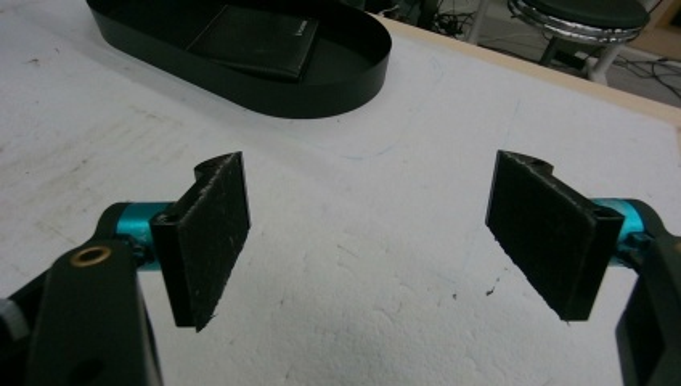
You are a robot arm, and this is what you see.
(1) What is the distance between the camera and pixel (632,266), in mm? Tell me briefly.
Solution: Looks like 77 millimeters.
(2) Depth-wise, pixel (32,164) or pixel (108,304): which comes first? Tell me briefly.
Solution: Pixel (108,304).
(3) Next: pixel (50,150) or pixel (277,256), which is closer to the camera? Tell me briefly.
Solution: Pixel (277,256), by the look of it.
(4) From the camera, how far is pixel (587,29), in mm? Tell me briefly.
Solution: It's about 808 millimeters away.
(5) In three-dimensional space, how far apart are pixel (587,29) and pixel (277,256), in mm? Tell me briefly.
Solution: Estimated: 965 millimeters.
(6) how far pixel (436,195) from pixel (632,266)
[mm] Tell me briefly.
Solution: 146 millimeters or so.
